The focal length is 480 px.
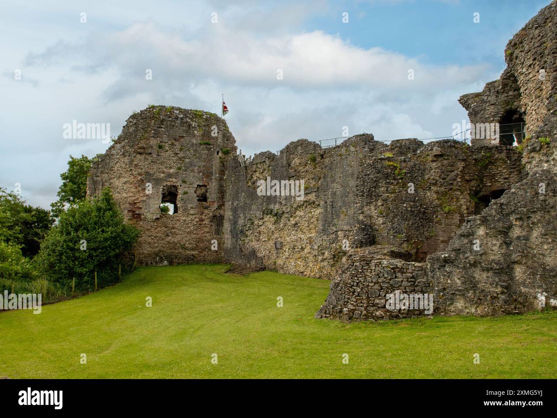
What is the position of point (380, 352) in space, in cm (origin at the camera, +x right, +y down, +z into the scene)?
(221, 311, 1033)

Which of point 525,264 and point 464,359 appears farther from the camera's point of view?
point 525,264

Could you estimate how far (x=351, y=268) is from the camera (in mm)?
13773

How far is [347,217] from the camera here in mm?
20706

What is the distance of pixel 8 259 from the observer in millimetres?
25858

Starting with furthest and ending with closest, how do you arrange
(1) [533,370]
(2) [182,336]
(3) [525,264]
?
1. (2) [182,336]
2. (3) [525,264]
3. (1) [533,370]

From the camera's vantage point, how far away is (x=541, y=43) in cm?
1575

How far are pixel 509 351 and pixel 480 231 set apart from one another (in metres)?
3.95

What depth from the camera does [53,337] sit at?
16.5 m

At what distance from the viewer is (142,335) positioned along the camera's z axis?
15135 millimetres

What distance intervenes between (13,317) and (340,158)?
16.1 m

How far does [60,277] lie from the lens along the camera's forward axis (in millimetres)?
25815

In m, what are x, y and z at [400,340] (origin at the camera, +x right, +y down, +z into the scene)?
(2.83, 3.04, 11.00)

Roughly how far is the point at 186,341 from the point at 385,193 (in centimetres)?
985

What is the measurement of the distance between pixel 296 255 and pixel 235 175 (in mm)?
8867

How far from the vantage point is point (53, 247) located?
25942 millimetres

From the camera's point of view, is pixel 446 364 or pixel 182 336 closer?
pixel 446 364

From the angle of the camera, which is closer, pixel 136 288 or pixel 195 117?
pixel 136 288

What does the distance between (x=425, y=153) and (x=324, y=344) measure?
9930 millimetres

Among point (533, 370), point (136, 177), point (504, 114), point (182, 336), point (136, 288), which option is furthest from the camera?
point (136, 177)

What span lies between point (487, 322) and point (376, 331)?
2654mm

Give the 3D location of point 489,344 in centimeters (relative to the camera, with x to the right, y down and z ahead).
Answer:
(439, 280, 984)

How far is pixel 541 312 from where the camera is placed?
36.9 ft
